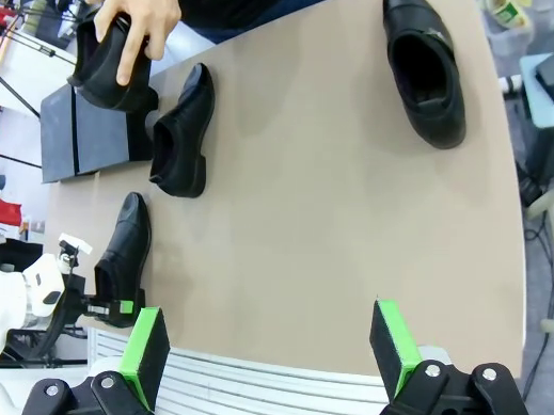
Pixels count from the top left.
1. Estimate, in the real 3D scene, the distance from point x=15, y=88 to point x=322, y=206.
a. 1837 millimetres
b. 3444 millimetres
b. 3444 millimetres
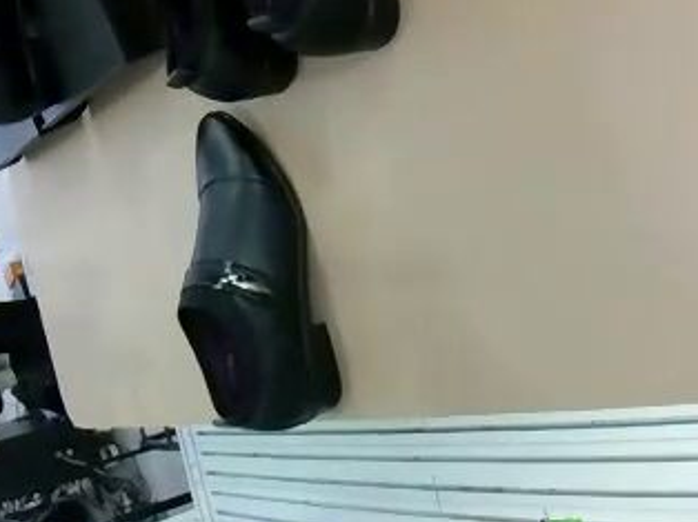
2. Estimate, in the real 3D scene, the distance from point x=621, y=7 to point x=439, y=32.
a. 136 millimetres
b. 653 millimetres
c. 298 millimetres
a. 136 millimetres
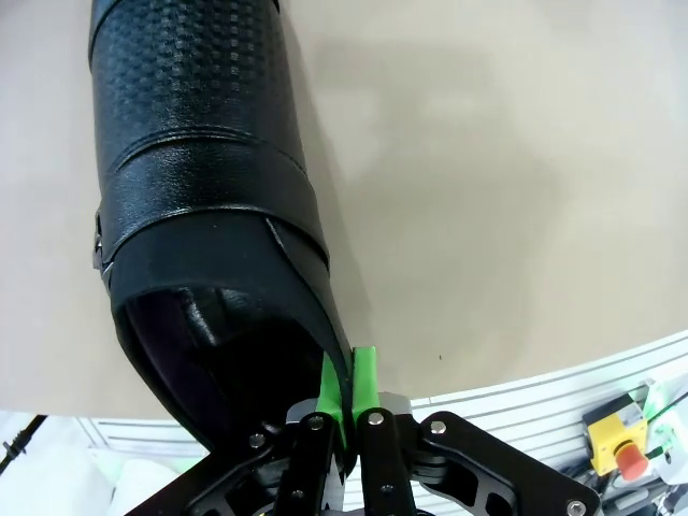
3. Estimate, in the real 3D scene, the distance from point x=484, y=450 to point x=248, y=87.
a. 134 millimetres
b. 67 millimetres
a. 134 millimetres
